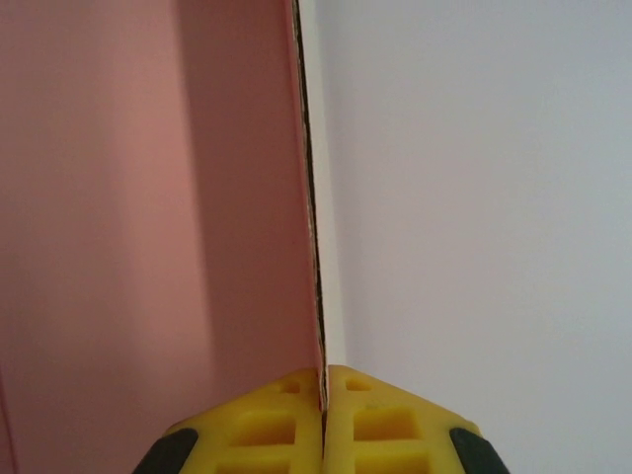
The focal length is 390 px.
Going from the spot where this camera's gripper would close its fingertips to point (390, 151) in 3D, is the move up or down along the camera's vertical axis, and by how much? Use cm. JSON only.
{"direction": "up", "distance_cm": 15.2}

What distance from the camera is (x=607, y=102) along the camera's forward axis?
44.0 centimetres

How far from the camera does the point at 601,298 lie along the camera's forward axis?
18.16 inches

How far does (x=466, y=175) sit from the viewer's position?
501 mm

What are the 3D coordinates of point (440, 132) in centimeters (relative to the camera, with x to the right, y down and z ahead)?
(16.2, -13.6, 50.6)

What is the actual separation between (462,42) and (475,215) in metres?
0.22

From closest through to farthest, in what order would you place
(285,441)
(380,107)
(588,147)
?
(285,441) → (588,147) → (380,107)

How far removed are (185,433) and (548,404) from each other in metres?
0.57

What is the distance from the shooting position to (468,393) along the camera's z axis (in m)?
0.53

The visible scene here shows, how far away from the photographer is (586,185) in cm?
45.6

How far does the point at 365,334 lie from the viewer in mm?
569

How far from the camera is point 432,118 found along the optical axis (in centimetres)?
50.8

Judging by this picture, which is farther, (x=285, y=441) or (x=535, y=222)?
(x=535, y=222)

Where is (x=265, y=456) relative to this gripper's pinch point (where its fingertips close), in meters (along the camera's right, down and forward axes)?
(-0.009, -0.002, -0.036)

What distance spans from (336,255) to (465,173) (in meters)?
0.21

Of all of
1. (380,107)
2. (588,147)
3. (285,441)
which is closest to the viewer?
(285,441)

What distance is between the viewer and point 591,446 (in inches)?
18.94

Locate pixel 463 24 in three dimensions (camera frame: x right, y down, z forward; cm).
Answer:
(18.5, -26.9, 48.4)

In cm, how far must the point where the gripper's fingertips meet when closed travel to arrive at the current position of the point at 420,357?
49.4

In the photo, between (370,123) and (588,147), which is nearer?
(588,147)

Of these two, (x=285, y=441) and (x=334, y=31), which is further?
(x=334, y=31)

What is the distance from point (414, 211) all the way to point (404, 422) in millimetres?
478

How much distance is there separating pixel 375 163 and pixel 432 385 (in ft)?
1.06

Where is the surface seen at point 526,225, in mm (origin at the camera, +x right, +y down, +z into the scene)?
(263, -14, 482)

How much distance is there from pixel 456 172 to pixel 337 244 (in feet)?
0.63

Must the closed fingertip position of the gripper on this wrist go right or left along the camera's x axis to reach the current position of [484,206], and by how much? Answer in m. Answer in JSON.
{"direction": "right", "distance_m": 0.215}

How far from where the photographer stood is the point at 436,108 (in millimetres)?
505
